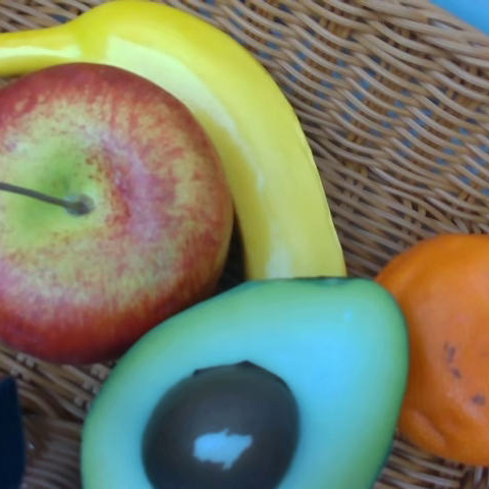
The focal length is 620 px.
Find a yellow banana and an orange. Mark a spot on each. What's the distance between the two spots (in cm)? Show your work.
Yellow banana: pixel (247, 163), depth ≈ 18.9 cm
Orange: pixel (462, 346), depth ≈ 16.7 cm
Offset across the image ≈ 7.8 cm
Depth offset = 18.9 - 16.7 = 2.2 cm
Straight-line distance = √(offset across the image² + depth offset²) = √(7.8² + 2.2²) = 8.1 cm
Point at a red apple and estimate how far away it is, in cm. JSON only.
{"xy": [72, 205], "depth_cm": 14.5}
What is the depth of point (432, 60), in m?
0.198
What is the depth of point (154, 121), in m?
0.150
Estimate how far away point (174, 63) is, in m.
0.191
